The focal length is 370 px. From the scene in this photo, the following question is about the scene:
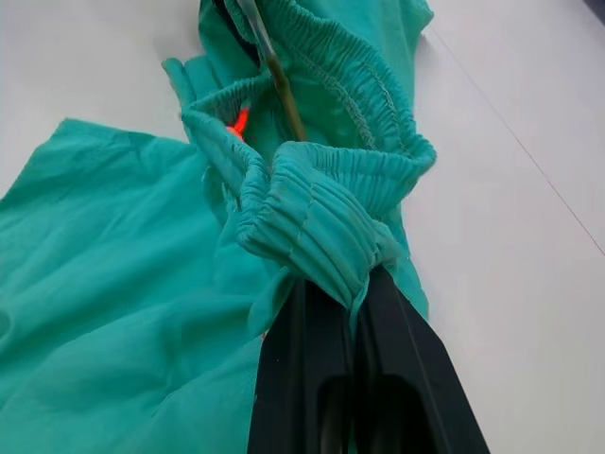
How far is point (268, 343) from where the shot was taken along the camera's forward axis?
0.209 ft

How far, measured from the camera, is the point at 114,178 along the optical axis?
0.655 ft

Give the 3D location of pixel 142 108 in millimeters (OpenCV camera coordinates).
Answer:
(-94, -71, 223)

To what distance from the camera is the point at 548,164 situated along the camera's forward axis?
0.31m

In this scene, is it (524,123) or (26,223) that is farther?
(524,123)

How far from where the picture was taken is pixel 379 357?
6.1cm

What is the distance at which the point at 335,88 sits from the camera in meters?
0.13

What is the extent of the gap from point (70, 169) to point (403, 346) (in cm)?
19.4

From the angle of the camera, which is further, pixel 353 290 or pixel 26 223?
pixel 26 223

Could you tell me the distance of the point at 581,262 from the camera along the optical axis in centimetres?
27.8

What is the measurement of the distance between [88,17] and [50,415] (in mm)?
236

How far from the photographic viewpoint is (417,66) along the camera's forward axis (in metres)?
0.30

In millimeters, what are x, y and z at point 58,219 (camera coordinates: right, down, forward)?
(-120, -3, 184)

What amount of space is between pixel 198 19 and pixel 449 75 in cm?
20.5

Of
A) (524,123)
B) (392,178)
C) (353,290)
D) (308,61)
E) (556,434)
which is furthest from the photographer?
(524,123)

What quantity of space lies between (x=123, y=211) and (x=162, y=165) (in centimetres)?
3.3

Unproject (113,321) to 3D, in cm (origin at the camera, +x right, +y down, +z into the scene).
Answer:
(-8.4, 4.2, 16.8)

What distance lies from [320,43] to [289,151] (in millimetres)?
72

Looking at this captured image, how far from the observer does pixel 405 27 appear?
0.982ft

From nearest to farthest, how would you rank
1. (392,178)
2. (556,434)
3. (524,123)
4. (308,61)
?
(392,178) → (308,61) → (556,434) → (524,123)

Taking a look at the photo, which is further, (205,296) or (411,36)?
(411,36)

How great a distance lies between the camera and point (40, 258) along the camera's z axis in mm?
174

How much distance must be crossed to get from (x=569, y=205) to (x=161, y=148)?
307 millimetres
